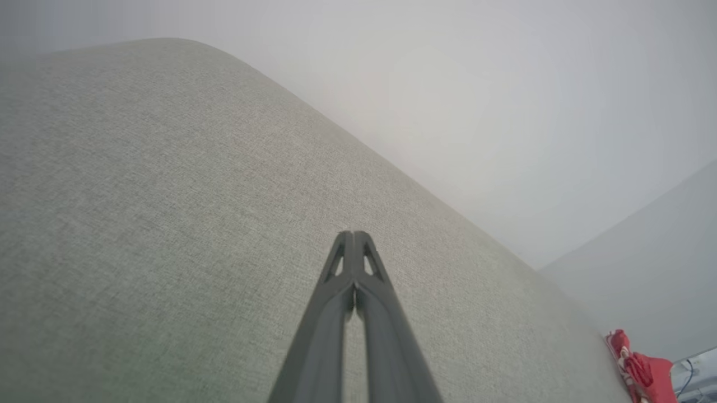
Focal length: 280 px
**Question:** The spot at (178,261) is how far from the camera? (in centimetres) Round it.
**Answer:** 17

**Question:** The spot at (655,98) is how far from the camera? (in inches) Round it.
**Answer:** 19

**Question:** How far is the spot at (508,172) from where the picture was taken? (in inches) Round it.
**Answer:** 26

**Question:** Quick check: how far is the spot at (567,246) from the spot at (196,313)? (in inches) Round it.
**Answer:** 37

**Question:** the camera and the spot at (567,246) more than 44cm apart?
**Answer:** yes

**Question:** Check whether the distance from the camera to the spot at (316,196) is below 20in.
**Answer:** yes

